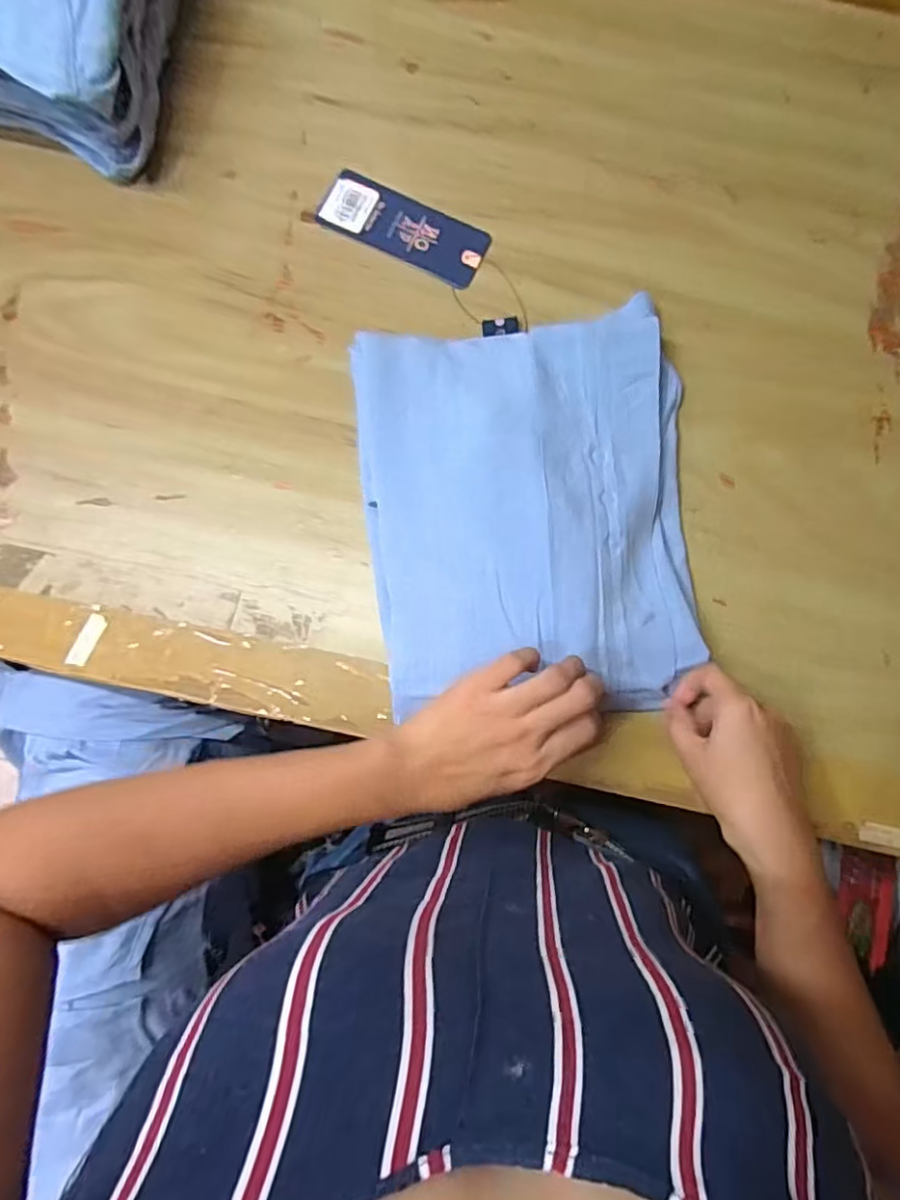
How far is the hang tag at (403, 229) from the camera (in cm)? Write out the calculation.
Edge pixels: (325, 193), (481, 266)
Real size ≈ 12.2 cm
Size in the image = √((481 - 325)² + (266 - 193)²) = 172 px
Focal length ≈ 620 px
Distance = focal length × real size / size in the image = 620 × 12.2 / 172 = 44.0 cm
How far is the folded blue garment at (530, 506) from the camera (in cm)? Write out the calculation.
Edge pixels: (581, 320), (623, 711)
Real size ≈ 24.8 cm
Size in the image = √((623 - 581)² + (711 - 320)²) = 393 px
Distance = focal length × real size / size in the image = 620 × 24.8 / 393 = 39.1 cm
